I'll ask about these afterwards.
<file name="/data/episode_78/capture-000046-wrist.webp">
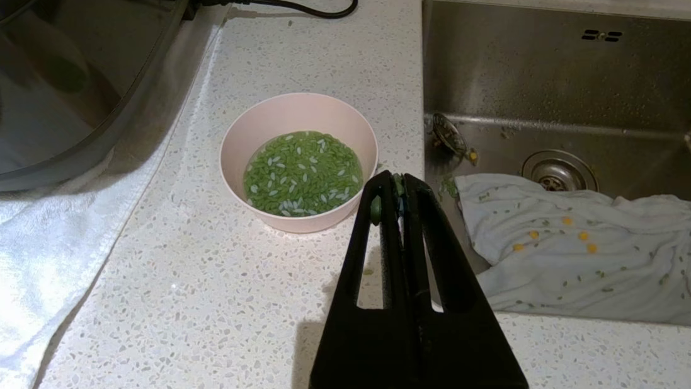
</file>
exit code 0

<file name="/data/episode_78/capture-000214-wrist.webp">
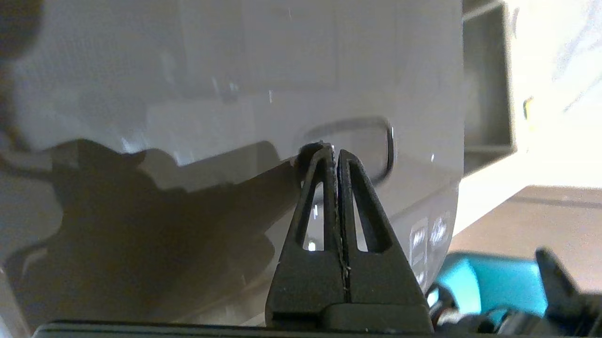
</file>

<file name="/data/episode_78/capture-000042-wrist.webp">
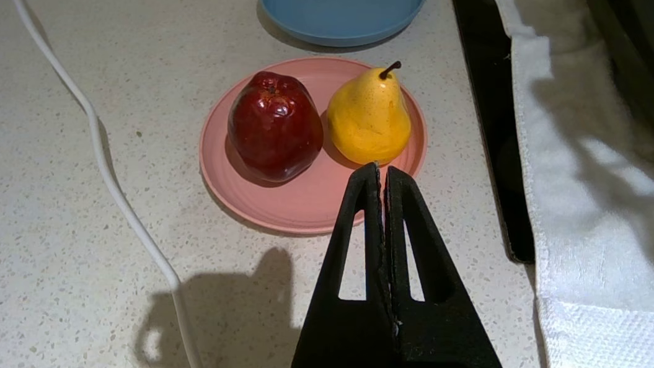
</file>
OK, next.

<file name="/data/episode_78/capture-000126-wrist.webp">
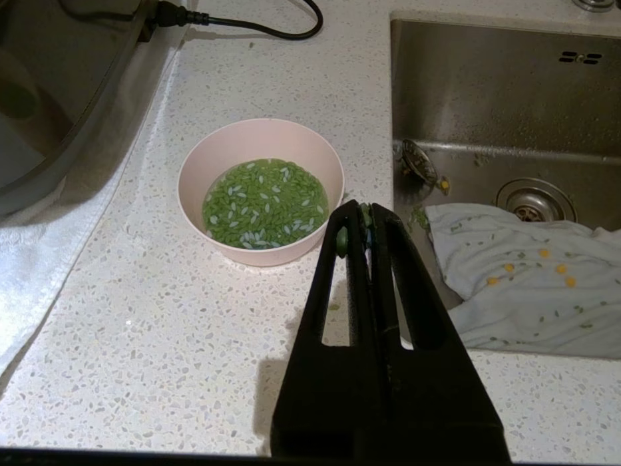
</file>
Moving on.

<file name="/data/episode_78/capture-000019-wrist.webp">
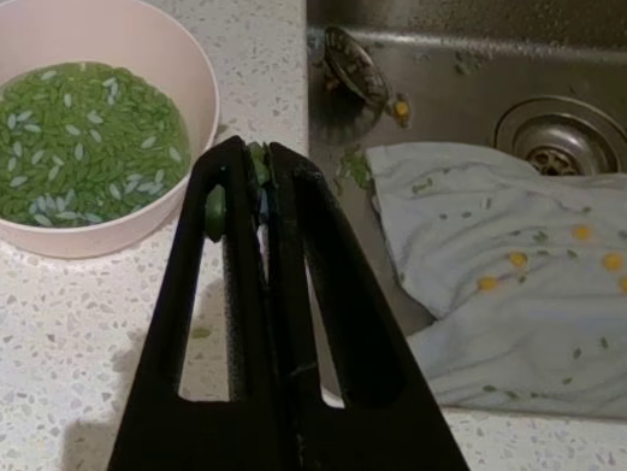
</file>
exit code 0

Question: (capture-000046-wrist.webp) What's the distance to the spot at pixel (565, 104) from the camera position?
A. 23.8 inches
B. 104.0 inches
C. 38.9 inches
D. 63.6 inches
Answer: A

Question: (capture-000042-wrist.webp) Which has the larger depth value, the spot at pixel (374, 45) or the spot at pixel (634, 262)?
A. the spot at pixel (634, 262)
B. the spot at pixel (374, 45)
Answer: B

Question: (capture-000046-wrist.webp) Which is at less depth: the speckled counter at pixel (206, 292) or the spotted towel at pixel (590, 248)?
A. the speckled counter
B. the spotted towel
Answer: A

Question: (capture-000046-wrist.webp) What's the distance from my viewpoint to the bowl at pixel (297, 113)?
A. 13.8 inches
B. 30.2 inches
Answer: A

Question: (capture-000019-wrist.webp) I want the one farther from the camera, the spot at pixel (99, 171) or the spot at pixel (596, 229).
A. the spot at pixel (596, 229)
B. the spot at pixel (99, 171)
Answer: A

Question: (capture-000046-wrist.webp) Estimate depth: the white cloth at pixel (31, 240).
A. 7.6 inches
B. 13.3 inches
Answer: B

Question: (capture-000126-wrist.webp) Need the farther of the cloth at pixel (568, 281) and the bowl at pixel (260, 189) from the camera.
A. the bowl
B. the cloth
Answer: B

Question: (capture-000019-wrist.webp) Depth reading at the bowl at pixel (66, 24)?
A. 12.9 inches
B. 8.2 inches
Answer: A

